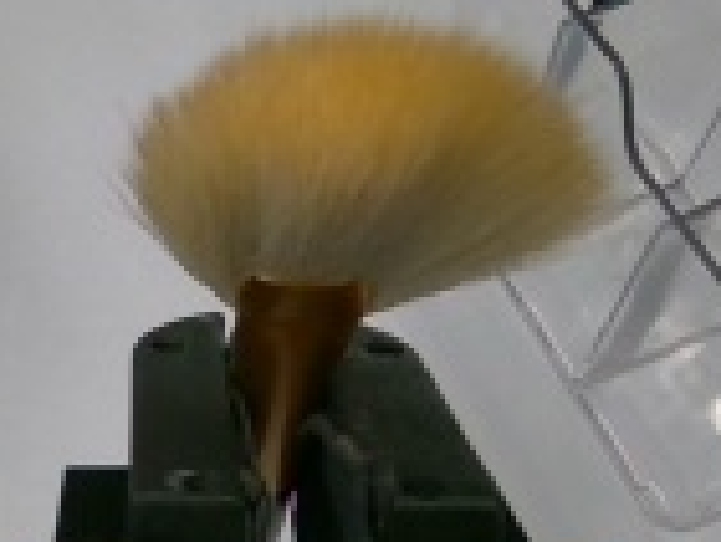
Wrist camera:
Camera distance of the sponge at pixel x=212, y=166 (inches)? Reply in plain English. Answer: I can't see the sponge here.
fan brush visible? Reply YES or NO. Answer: YES
